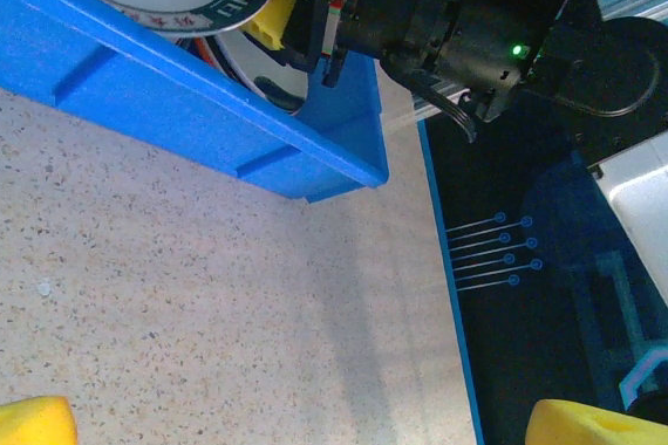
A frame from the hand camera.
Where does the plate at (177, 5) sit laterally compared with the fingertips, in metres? Left by 0.073 metres
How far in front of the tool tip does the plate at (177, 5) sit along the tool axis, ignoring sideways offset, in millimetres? 235 millimetres
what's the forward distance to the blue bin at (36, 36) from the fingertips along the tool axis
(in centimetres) 16.3 centimetres
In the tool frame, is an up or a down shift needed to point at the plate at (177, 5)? Up
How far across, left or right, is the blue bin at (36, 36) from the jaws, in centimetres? Left by 12.3 centimetres
